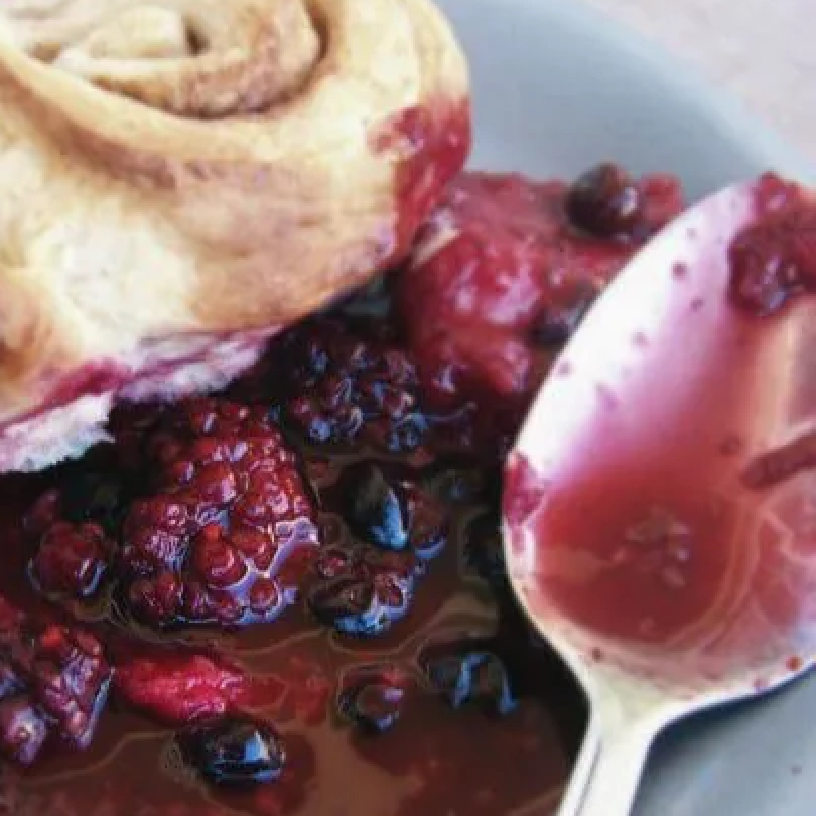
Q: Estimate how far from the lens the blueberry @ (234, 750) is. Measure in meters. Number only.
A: 0.201
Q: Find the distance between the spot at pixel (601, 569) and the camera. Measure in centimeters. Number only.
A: 21.4
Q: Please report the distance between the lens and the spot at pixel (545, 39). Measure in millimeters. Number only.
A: 267
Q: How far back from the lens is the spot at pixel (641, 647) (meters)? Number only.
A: 0.207
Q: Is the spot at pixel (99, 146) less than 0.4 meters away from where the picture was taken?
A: Yes.
